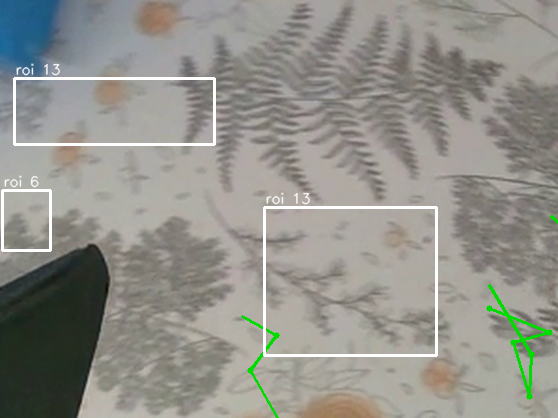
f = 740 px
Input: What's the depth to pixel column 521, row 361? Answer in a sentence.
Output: It's roughly 32.9 centimetres from the lens.
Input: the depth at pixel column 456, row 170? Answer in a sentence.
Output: It's 34.3 centimetres away.
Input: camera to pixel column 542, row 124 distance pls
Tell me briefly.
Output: 34.1 centimetres or so.
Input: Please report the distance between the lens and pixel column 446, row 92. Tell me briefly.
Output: About 34.8 centimetres from the camera.
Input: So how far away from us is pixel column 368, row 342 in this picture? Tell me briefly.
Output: Depth: 33.8 centimetres.
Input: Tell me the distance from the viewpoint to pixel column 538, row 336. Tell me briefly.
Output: Looks like 33.0 centimetres.
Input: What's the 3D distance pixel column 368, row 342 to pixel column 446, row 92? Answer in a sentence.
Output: That's roughly 12.5 centimetres.
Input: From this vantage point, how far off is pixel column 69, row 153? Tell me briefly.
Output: 36.5 centimetres, roughly.
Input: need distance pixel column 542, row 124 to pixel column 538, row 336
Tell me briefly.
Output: Around 10.0 centimetres.
